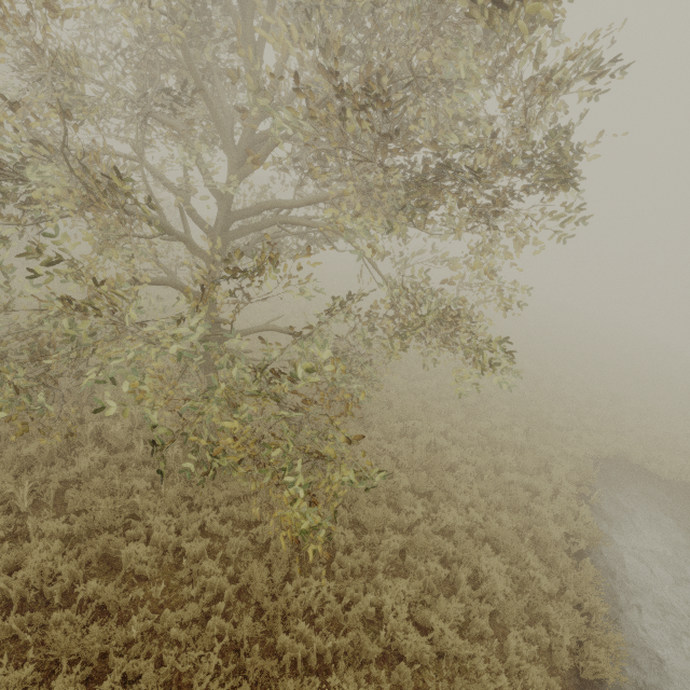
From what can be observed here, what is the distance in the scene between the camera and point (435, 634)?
5711 millimetres

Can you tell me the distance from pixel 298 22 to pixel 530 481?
12543 millimetres

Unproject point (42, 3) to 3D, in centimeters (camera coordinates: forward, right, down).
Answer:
(388, -340, -384)

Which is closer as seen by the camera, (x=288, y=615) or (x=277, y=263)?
(x=277, y=263)

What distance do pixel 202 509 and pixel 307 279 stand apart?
518cm

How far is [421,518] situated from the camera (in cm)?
784

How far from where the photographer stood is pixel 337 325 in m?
18.0

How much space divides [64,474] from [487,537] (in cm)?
943

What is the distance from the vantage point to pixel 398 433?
1051 cm

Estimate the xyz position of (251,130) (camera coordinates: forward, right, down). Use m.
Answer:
(6.75, -1.83, -4.19)

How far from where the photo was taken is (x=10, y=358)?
249 inches

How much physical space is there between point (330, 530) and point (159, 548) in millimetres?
3268

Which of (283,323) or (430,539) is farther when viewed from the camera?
(283,323)

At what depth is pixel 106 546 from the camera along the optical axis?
589 centimetres

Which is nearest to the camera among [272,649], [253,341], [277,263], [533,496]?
[277,263]

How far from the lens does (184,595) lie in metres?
5.69

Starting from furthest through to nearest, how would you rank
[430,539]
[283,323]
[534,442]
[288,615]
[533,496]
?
[283,323]
[534,442]
[533,496]
[430,539]
[288,615]

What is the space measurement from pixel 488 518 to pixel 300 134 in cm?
925

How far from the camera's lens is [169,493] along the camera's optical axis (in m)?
6.59

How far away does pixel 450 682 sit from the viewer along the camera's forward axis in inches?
219

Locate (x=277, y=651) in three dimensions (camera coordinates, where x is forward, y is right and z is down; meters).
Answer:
(5.37, -1.05, 4.78)

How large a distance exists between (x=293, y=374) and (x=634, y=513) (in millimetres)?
12375

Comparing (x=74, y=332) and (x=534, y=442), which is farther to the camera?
(x=534, y=442)
